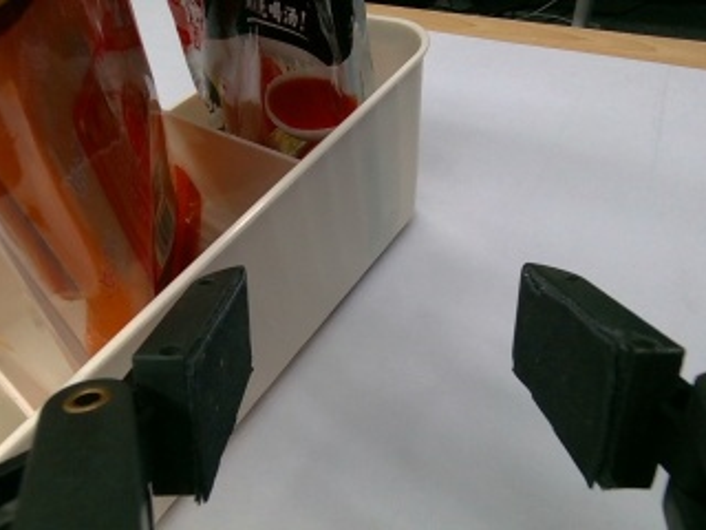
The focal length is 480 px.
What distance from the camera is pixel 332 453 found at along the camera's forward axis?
0.180 m

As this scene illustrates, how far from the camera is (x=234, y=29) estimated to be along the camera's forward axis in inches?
7.74

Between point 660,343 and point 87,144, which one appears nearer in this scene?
point 660,343

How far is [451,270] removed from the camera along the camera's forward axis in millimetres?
228

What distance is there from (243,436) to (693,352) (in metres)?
0.179

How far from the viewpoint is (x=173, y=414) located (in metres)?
0.067

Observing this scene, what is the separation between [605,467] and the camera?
75 millimetres

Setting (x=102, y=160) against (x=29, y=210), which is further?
(x=102, y=160)

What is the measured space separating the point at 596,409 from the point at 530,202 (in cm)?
19.1

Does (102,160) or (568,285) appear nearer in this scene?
(568,285)

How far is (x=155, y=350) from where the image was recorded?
68mm

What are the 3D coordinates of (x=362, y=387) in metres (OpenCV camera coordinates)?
(0.004, 0.050, 0.195)

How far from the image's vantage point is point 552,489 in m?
0.164

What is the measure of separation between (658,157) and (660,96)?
0.200ft

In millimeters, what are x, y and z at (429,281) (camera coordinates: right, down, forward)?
(35, 8, 225)

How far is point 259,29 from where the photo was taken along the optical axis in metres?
0.182

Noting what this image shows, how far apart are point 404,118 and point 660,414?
0.145 metres

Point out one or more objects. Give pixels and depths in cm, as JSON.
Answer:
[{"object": "orange packet", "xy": [65, 144], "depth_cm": 10.3}]
